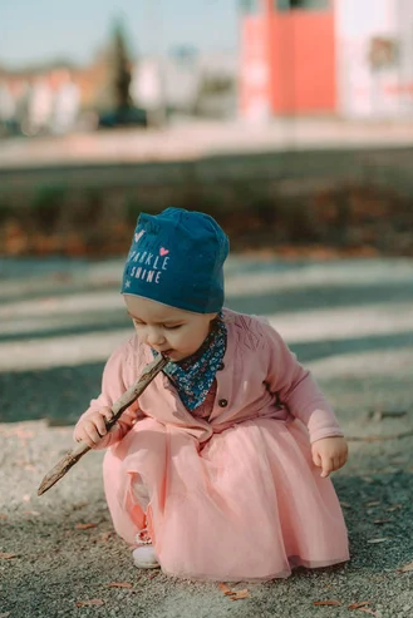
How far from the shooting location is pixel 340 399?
430cm

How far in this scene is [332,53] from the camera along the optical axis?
38.7 meters

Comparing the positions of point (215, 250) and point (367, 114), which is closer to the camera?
point (215, 250)

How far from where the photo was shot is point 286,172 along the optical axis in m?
13.7

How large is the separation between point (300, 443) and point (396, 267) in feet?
16.7

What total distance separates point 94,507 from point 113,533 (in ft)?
0.81

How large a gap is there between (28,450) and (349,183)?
25.2ft

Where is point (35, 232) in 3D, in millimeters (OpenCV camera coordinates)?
(-1644, -737, 9699)

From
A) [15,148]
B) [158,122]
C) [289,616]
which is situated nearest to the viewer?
[289,616]

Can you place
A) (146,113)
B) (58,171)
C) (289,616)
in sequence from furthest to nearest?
1. (146,113)
2. (58,171)
3. (289,616)

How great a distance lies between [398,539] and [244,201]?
7.05 meters

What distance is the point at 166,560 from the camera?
2.57 metres

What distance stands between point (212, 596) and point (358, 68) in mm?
36083

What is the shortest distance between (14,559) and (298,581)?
796 millimetres

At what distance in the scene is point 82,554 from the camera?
2.80 metres

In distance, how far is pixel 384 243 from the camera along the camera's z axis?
8.63 m

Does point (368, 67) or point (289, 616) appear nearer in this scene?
point (289, 616)

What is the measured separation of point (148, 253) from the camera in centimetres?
245

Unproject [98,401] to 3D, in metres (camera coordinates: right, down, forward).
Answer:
(-0.29, 0.25, 2.69)

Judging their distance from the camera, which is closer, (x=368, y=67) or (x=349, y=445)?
(x=349, y=445)

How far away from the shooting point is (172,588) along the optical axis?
8.39 ft

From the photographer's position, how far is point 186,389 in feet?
8.64

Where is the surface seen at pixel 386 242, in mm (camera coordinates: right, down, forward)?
(1552, -575, 8658)
